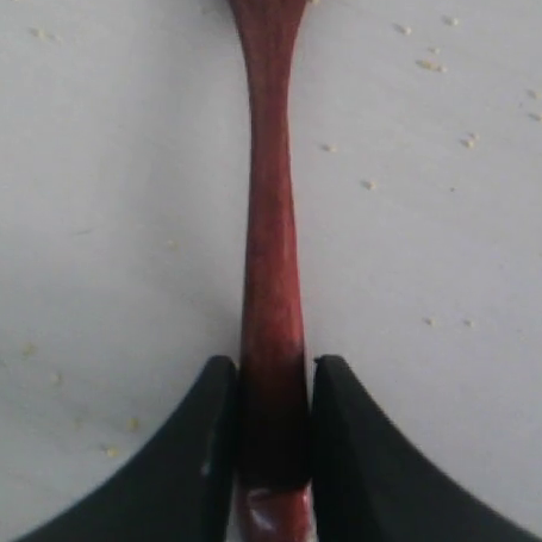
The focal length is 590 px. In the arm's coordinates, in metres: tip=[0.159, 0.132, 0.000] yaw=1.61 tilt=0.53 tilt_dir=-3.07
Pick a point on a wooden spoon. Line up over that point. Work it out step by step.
Wooden spoon: at (274, 440)
Where the gripper would land: (275, 398)
Error right in the picture ~ 0.000 m
Error up in the picture ~ -0.006 m
Picture right, in the arm's axes = (cos(yaw), sin(yaw)) = (cos(1.61), sin(1.61)) = (-0.039, 0.999)
Picture up, in the arm's axes = (-sin(yaw), cos(yaw)) = (-0.999, -0.039)
Move = error right * picture right + error up * picture up = 0.000 * (-0.039, 0.999) + (-0.006) * (-0.999, -0.039) = (0.006, 0.000) m
Target = tip + move = (0.159, 0.132) + (0.006, 0.000) = (0.165, 0.132) m
Distance to move = sqrt(0.006**2 + 0.000**2) = 0.006 m
Lined up before moving (within 0.02 m)? 0.006 < 0.02, so yes
